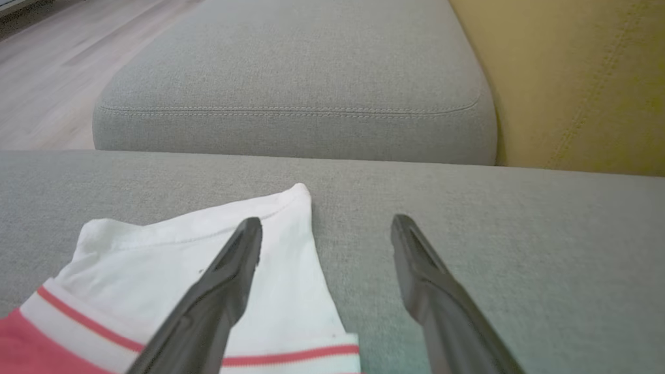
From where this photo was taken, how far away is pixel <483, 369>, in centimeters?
6.1 centimeters
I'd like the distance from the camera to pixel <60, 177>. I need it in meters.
0.249 meters
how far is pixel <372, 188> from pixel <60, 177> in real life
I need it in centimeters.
25.0 centimeters
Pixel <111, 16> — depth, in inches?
77.5 inches
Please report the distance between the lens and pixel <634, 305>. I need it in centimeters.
14.8 centimeters
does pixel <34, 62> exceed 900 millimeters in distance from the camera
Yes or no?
yes
